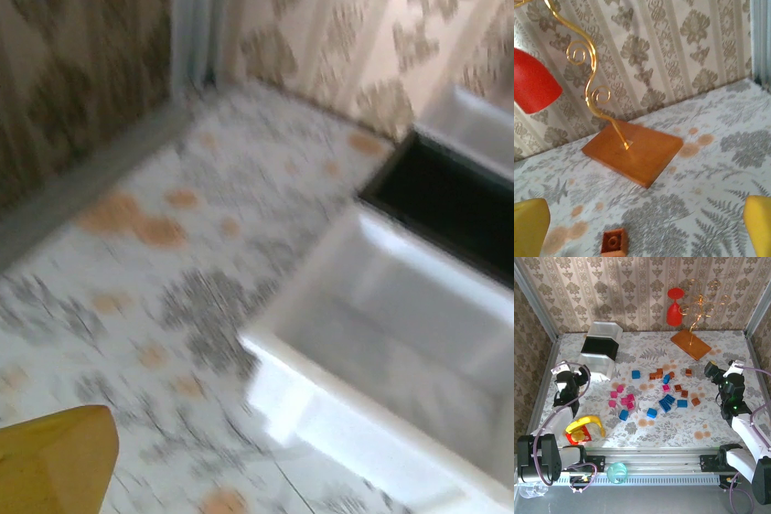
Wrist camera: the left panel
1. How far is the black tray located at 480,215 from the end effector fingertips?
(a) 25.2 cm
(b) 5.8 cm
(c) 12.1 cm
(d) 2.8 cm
(a) 25.2 cm
